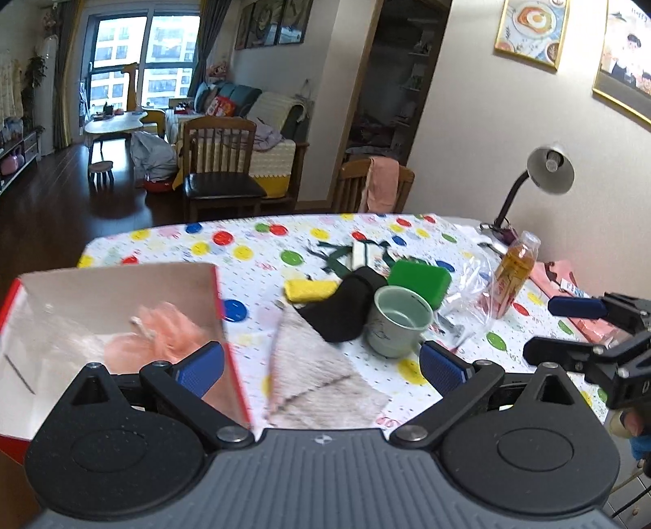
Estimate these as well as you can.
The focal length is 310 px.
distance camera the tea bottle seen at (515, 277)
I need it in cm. It's about 49.2 centimetres away.
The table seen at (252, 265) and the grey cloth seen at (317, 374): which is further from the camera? The table, it's more distant.
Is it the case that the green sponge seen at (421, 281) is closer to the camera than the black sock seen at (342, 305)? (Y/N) N
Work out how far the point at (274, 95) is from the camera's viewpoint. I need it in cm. Maybe 210.2 centimetres.
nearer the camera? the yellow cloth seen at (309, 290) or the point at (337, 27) The yellow cloth seen at (309, 290) sits closer.
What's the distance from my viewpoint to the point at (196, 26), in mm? It's 3117 millimetres away.
